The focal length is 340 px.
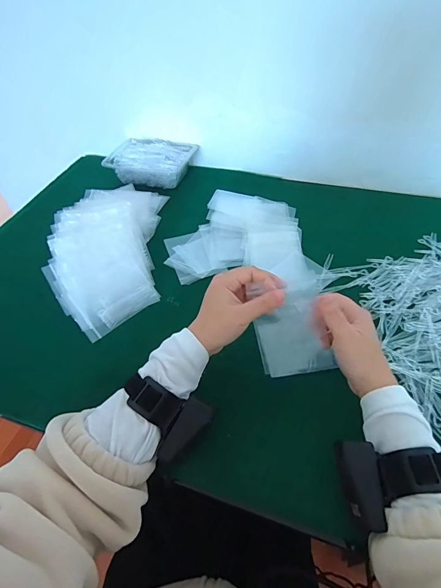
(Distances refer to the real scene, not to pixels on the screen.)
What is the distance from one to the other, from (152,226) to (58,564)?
49.0 centimetres

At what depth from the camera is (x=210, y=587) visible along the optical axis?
0.41 meters

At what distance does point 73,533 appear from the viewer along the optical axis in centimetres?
29.2

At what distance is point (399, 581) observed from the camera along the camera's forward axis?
274 mm

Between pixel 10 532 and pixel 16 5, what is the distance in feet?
3.48

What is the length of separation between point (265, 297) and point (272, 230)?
257 mm

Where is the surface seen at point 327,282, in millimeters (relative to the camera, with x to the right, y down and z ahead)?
(165, -18, 527)

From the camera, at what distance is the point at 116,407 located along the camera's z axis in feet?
1.16

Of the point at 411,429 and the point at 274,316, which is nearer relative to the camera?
the point at 411,429

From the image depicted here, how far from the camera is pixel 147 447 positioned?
0.35m

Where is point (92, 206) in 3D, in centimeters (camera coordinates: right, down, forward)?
(-22.8, -15.7, 61.2)

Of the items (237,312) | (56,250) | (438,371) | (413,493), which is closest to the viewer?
(413,493)

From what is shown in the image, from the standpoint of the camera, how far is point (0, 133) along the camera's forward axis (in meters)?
0.97

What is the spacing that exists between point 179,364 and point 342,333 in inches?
6.83

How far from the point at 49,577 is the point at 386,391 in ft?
1.06

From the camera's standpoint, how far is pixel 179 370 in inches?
14.21

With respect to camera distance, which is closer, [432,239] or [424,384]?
[424,384]

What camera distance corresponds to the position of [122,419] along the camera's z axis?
34.3 centimetres

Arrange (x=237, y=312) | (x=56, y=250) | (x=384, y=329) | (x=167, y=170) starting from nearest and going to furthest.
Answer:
1. (x=237, y=312)
2. (x=384, y=329)
3. (x=56, y=250)
4. (x=167, y=170)

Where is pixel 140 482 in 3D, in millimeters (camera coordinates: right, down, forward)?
(-80, 189, 344)

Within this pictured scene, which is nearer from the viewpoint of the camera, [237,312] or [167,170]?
[237,312]

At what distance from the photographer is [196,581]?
415 mm

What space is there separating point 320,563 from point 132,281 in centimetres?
42.9
